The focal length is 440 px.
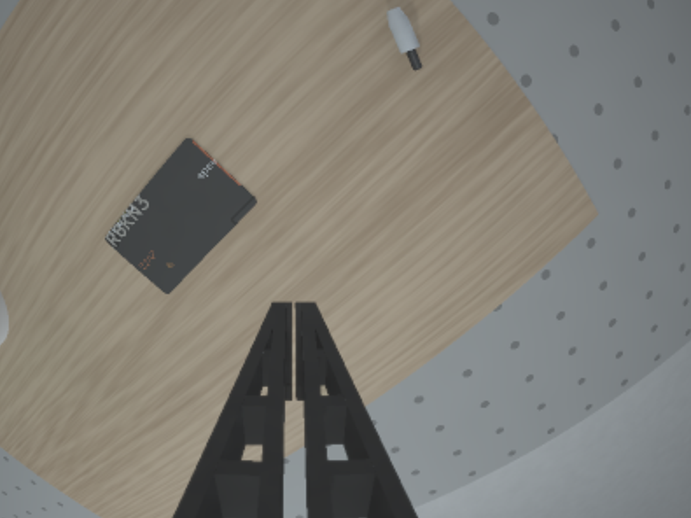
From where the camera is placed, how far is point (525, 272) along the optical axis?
10.64 inches

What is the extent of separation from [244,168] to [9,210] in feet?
0.539

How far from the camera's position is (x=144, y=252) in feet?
0.795

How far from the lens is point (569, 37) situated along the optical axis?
0.212 metres

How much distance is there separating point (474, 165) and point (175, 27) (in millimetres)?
182

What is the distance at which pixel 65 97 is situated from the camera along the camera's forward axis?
200mm

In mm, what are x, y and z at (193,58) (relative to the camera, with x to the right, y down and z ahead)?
(-78, -105, 202)

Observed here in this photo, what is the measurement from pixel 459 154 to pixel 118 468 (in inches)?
14.72

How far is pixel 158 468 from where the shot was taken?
12.73 inches

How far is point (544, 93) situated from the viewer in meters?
0.225

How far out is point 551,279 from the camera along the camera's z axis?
0.275 meters

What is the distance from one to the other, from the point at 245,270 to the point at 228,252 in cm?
1.5

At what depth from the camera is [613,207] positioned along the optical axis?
0.258 meters

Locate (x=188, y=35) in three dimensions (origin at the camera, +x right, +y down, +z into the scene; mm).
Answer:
(-80, -117, 196)
